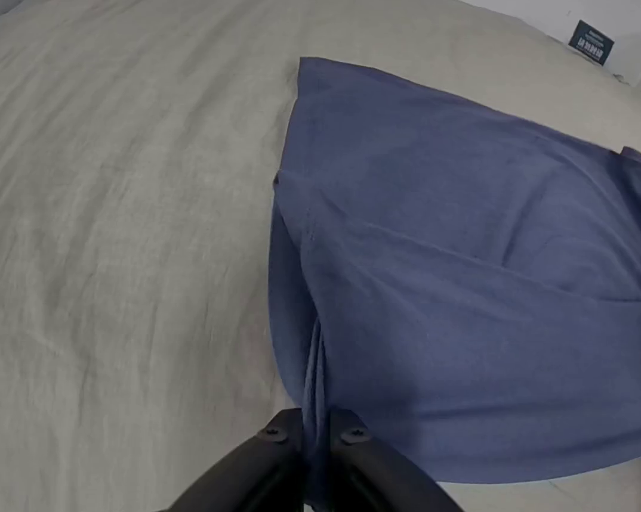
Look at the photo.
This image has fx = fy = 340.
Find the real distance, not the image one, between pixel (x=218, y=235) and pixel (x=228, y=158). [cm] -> 6.7 cm.
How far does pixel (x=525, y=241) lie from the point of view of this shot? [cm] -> 22.3 cm.
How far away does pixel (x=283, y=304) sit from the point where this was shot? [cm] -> 17.4 cm.
